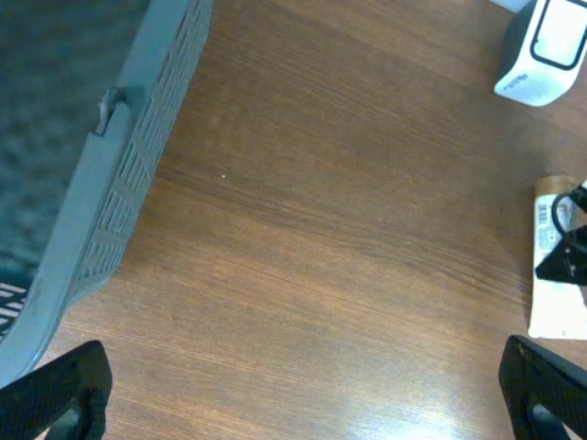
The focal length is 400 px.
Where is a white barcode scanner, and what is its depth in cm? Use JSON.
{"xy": [547, 32], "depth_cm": 51.2}
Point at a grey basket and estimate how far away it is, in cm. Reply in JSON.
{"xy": [36, 163], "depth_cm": 43.0}
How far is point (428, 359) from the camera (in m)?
0.502
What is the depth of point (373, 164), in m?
0.521
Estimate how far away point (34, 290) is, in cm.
19.0
